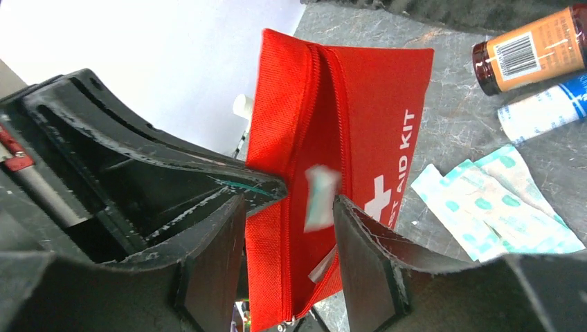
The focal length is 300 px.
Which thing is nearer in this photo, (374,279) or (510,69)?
(374,279)

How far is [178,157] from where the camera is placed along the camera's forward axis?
14.5cm

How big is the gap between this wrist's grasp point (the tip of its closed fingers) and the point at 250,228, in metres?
0.045

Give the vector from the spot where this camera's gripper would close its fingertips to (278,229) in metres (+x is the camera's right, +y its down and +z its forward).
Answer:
(-0.006, 0.021, 0.030)

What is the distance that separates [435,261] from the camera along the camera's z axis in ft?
0.217

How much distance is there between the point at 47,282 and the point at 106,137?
0.334ft

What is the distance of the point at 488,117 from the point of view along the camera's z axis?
0.259 meters

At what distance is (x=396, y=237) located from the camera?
9.2 centimetres

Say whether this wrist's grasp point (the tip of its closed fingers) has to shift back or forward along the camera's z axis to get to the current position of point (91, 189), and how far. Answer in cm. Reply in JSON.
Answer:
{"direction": "back", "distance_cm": 2.5}

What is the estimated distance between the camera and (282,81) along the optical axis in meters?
0.145

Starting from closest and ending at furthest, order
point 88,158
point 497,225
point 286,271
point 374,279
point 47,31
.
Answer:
point 374,279 < point 88,158 < point 286,271 < point 497,225 < point 47,31

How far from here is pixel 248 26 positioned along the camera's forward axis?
561 millimetres

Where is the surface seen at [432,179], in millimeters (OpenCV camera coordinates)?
(133, 12, 284)

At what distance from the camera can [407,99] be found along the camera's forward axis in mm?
182

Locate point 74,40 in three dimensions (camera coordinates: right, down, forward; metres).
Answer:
(-0.329, -0.192, 0.449)

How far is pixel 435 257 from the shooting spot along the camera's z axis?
0.235 ft

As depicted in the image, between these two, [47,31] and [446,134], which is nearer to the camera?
[446,134]

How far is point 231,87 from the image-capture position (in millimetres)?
605

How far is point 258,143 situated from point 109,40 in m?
0.450

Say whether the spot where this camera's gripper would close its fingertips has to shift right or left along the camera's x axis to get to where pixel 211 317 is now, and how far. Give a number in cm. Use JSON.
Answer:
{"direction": "left", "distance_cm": 2.2}

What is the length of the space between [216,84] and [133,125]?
0.471m

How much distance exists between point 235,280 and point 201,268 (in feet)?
0.154

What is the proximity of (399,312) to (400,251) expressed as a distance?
0.022m

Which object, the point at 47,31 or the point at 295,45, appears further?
the point at 47,31

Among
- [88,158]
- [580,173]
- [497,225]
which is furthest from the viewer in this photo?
[497,225]

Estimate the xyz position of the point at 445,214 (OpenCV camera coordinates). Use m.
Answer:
(0.138, 0.042, 0.268)

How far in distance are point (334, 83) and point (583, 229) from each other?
201 millimetres
